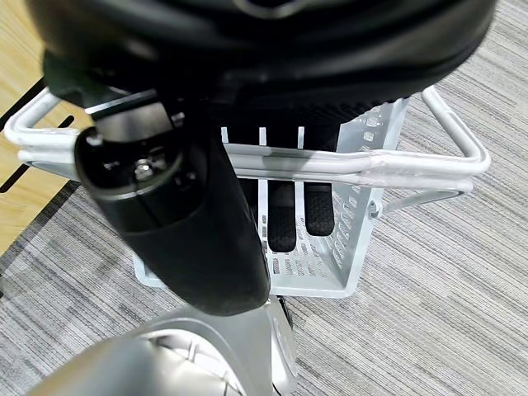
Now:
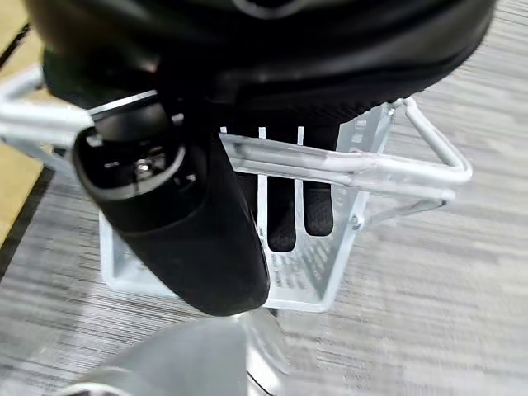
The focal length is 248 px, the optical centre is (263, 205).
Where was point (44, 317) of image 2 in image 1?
[104, 245]
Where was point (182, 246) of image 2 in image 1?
on the gripper
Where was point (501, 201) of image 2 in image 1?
out of view
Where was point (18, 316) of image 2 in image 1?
[84, 235]
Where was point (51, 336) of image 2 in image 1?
[103, 263]
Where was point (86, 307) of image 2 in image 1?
hidden
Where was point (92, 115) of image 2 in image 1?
on the gripper
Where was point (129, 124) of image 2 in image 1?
on the gripper
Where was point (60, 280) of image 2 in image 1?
hidden
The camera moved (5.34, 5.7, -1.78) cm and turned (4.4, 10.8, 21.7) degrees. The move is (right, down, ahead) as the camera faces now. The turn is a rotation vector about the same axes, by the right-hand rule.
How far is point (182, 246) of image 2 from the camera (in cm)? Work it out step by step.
Match in image 1: it moves with the camera, so can't triangulate
Depth by eye ≈ 6.3 cm
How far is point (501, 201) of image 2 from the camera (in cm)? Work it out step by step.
Match in image 1: out of view, so can't triangulate
Depth by eye ≈ 72.6 cm
